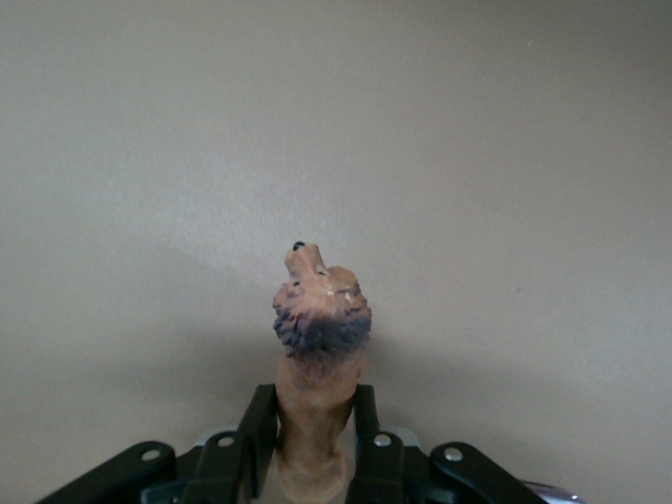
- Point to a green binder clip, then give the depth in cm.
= Green binder clip not visible
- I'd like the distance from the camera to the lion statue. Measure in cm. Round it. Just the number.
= 12
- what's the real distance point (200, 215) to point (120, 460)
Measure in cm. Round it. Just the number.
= 12
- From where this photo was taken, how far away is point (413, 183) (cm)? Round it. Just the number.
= 21
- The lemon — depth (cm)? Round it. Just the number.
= Not in this picture
